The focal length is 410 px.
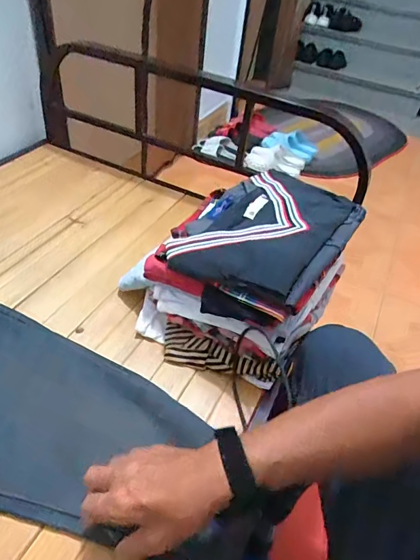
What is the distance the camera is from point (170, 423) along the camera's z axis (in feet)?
1.743

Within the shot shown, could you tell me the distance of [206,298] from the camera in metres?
0.575

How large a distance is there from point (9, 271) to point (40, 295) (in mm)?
75

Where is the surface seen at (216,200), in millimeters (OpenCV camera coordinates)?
(11, -139, 723)

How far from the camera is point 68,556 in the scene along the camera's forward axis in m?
0.421

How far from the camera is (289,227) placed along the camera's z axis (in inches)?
24.75

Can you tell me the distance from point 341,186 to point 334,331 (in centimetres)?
168.8

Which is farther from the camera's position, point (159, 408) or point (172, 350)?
point (172, 350)

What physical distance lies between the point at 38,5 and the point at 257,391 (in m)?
0.922

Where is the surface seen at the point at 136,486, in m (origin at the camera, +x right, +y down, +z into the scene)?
(-0.066, 0.186, 0.372)

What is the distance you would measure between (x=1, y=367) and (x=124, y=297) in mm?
214

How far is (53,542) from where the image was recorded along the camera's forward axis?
16.93 inches

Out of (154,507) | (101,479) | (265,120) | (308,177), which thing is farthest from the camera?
(265,120)

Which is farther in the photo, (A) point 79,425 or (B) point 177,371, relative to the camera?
(B) point 177,371

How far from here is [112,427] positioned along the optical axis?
1.746 ft

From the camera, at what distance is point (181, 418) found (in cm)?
53.4

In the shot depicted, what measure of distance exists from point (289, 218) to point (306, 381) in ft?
0.813

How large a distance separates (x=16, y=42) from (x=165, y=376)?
31.82 inches

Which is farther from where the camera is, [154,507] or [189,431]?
[189,431]

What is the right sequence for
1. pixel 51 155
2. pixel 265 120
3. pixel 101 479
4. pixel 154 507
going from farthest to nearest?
pixel 265 120 > pixel 51 155 > pixel 101 479 > pixel 154 507

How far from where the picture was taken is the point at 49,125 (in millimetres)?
1054

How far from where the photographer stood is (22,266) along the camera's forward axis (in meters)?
0.728

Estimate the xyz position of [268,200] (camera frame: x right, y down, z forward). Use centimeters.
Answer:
(9.6, -13.1, 68.7)
